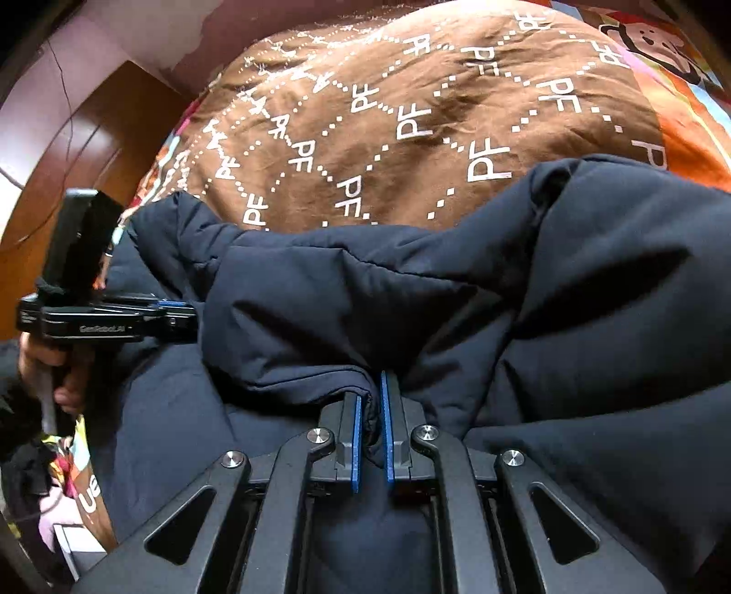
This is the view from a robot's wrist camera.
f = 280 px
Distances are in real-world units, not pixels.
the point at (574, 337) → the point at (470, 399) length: 5 cm
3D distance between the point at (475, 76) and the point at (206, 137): 34 cm
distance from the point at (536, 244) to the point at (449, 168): 8 cm
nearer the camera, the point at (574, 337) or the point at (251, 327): the point at (574, 337)
